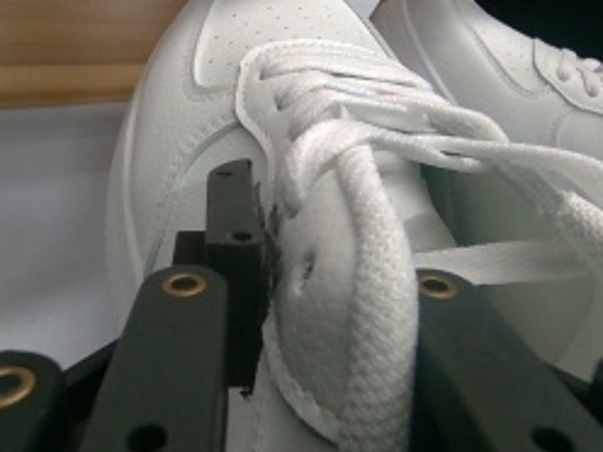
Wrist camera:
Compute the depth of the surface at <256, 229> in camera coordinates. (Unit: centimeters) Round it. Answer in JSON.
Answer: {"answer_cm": 9}
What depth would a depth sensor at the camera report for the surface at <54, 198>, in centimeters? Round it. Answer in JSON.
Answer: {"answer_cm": 22}
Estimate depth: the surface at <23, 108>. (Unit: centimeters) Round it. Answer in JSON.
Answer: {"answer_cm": 24}
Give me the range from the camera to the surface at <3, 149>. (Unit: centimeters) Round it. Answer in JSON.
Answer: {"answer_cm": 22}
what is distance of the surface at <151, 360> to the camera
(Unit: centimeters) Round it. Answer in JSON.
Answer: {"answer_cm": 6}
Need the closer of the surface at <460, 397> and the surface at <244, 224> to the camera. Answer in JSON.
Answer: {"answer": "surface at <460, 397>"}
